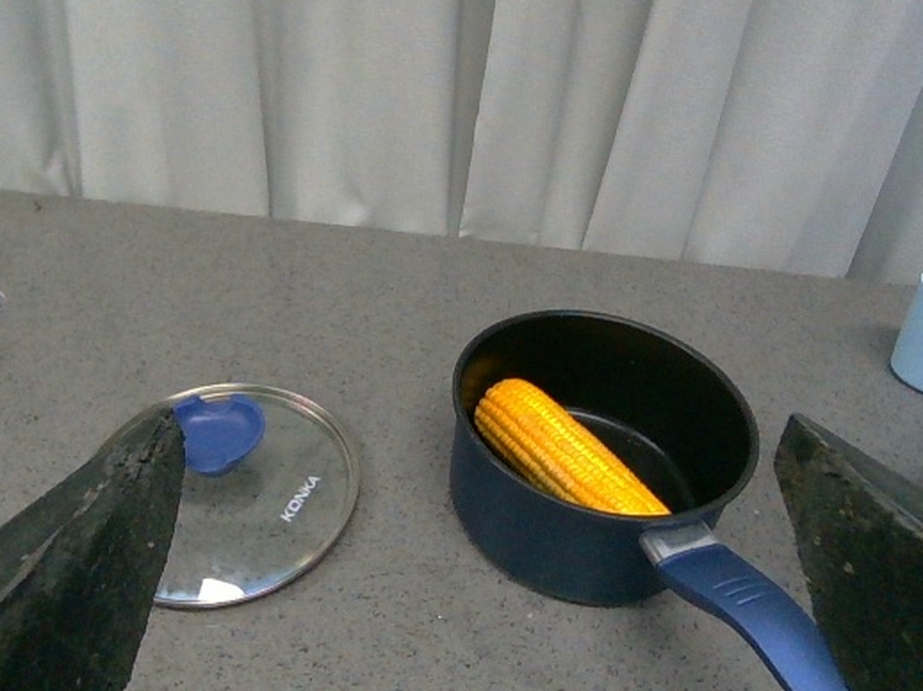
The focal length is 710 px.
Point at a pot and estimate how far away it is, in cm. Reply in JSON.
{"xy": [629, 382], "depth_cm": 48.1}
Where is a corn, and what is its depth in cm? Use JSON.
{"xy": [535, 435], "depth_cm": 41.7}
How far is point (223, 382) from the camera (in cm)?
52.3
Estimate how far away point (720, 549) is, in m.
0.332
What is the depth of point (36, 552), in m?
0.069
